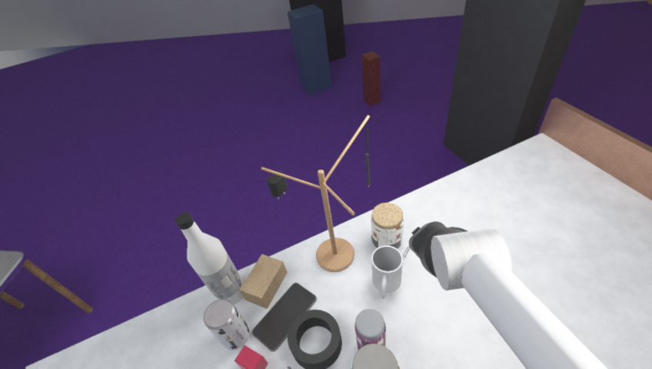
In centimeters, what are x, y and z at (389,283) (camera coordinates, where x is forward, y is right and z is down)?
(80.5, 14.6, 22.7)

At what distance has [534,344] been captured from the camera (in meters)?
0.258

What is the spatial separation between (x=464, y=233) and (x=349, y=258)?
1.837 ft

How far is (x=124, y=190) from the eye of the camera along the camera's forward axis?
222.2 centimetres

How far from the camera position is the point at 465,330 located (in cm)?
75.8

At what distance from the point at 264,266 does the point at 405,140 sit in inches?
63.05

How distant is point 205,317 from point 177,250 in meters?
1.242

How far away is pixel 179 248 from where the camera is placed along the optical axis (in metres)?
1.846

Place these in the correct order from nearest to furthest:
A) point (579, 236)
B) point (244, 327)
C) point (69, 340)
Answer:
point (244, 327) → point (579, 236) → point (69, 340)

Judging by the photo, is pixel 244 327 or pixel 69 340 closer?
pixel 244 327

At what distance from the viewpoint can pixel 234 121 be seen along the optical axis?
2.623m

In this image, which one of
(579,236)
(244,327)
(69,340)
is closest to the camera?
(244,327)

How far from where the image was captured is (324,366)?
0.726m

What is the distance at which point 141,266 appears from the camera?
5.888 ft

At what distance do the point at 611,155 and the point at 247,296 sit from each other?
1.059 metres

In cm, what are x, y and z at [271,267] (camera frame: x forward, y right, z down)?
(86.1, -13.3, 20.3)

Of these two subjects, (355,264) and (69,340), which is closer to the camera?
(355,264)

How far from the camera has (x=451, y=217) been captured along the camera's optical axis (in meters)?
0.969

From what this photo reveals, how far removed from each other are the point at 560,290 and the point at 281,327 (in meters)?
0.640

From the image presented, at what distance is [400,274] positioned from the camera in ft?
2.637

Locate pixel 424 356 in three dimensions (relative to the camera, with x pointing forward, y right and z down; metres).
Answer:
(0.732, 0.207, 0.360)

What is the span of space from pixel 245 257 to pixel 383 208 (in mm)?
1080
